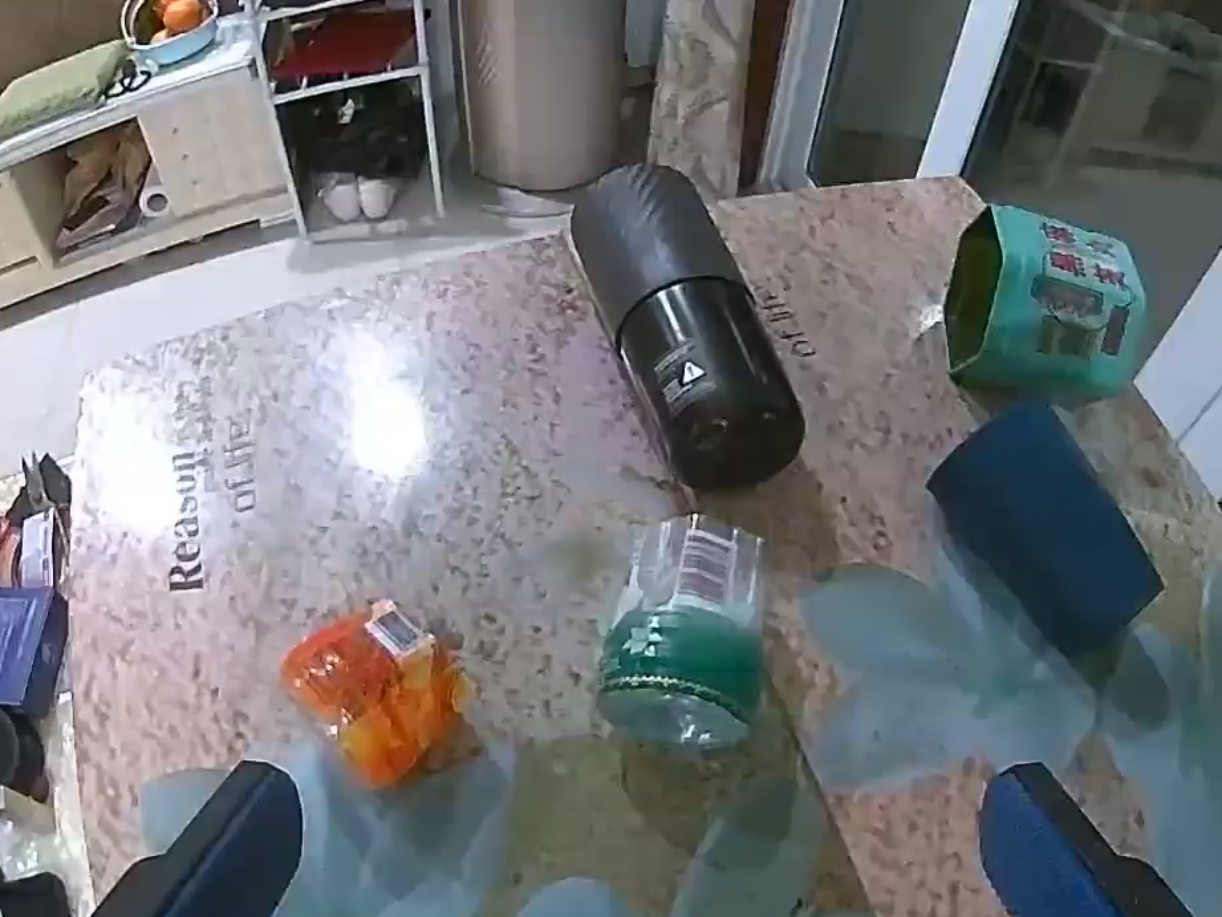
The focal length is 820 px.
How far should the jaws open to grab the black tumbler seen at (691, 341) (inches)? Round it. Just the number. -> 3
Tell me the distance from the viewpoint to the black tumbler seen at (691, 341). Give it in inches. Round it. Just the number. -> 14
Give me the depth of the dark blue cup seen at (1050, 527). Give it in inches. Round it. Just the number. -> 14
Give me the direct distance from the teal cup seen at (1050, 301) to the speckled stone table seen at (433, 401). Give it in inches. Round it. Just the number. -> 13
